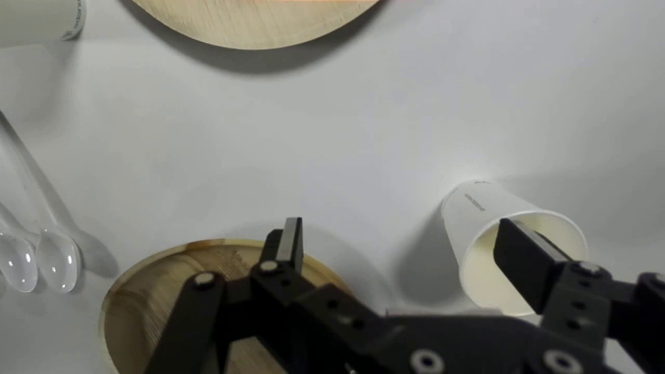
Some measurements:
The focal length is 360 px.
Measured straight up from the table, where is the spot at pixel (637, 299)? Its height is 20.0 centimeters.
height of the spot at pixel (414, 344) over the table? It's 22.9 centimeters up.
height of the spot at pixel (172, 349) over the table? Its height is 22.5 centimeters.
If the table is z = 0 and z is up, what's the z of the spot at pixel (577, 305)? It's 21.2 centimeters up.
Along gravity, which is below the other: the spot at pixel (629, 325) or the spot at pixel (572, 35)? It's the spot at pixel (572, 35).
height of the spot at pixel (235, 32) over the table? Its height is 2.2 centimeters.
